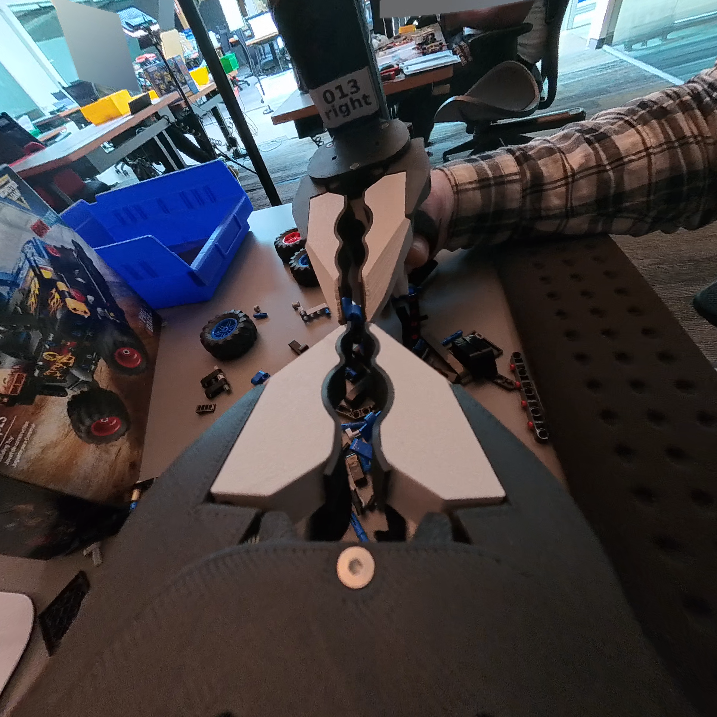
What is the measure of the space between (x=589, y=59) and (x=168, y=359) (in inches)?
164.91

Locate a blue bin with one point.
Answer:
(167, 240)

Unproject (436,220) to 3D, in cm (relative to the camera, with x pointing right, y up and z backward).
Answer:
(6.5, 11.6, -25.3)

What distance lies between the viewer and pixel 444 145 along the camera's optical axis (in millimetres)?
2182

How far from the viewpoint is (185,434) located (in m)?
0.27

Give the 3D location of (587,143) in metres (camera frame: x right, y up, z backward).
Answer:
(0.190, 0.179, -0.250)

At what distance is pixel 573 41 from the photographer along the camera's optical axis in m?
3.10

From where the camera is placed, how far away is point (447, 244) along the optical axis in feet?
0.96

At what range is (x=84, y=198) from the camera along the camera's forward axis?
76.59 inches

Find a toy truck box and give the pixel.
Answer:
[58, 349]

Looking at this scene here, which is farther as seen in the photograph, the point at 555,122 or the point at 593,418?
the point at 555,122

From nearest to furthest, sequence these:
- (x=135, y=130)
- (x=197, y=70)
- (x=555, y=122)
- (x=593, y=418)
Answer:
(x=593, y=418), (x=555, y=122), (x=135, y=130), (x=197, y=70)

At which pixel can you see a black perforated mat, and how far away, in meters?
[620, 388], 0.184 meters

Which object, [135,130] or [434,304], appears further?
[135,130]

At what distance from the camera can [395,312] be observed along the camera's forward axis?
1.007ft

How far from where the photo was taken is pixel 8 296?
0.698ft

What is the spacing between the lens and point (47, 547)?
220 millimetres

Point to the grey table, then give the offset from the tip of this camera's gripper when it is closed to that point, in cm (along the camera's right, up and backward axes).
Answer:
(186,427), offset (-16.0, -7.9, -12.7)

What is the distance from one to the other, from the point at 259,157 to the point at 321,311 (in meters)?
1.31

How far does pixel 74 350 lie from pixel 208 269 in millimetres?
177

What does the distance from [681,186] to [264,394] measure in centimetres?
36.7

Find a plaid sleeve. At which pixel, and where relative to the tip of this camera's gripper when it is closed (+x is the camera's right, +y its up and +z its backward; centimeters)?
(562,186), offset (17.3, 13.0, -10.2)
